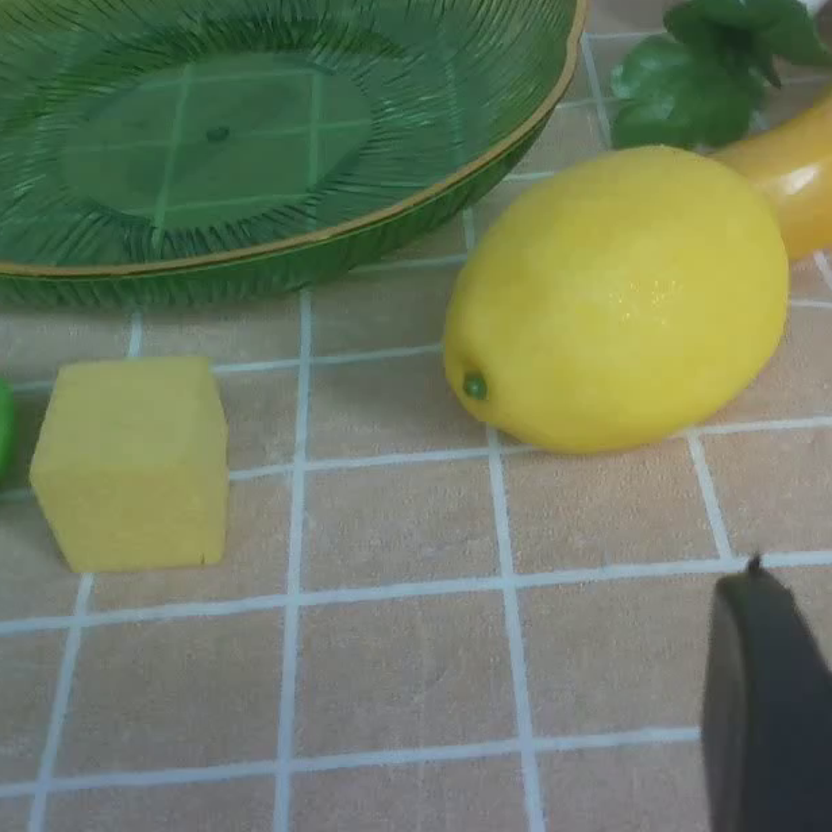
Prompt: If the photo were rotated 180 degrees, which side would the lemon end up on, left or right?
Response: left

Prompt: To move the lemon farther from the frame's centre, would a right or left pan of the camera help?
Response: left

